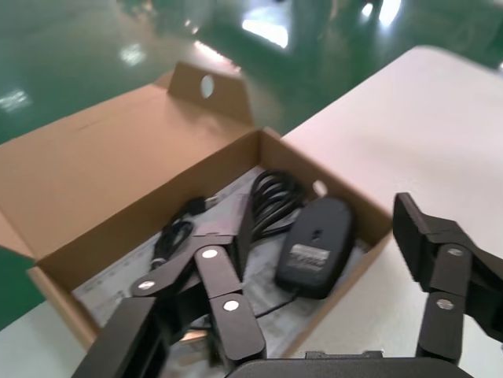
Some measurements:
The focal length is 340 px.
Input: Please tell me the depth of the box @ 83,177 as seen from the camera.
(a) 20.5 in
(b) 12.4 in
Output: b
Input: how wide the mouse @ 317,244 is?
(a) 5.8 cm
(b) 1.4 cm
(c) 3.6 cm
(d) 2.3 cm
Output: a
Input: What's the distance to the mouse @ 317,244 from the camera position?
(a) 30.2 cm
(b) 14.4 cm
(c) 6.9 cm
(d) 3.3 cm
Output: a
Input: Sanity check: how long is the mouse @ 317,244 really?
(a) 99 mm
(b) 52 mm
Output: a
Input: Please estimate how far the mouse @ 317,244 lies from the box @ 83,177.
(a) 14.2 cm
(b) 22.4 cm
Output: b
